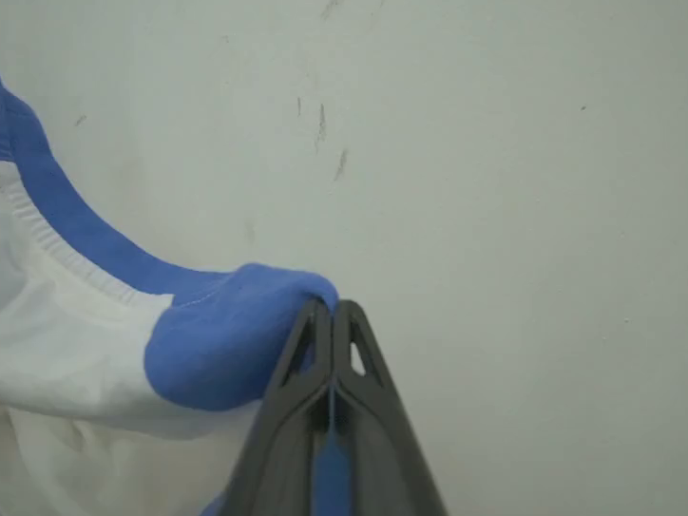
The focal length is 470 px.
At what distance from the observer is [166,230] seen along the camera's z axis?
0.255 metres

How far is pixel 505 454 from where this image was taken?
219 mm

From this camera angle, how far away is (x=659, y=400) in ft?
0.676

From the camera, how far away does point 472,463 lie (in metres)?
0.226

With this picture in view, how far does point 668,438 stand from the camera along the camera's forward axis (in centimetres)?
20.4

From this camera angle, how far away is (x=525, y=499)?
221mm

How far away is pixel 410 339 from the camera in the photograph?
22.7 centimetres
